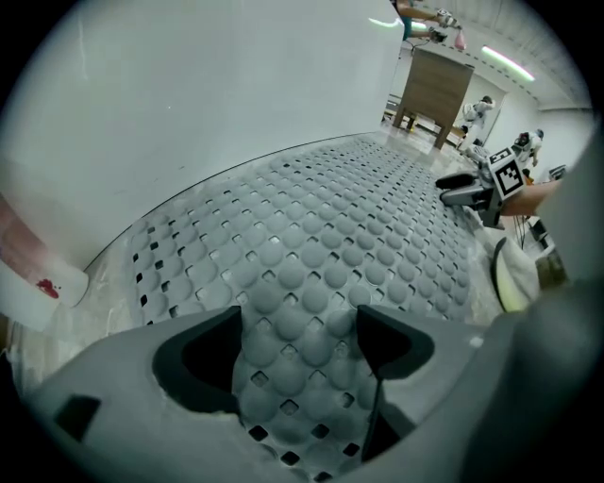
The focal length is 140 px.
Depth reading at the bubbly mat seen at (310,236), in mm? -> 153
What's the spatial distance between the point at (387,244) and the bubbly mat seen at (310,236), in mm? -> 92
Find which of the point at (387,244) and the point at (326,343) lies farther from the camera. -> point at (387,244)
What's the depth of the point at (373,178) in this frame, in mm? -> 243
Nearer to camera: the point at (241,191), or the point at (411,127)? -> point at (241,191)
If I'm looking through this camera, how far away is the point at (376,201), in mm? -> 201
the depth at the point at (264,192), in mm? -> 192
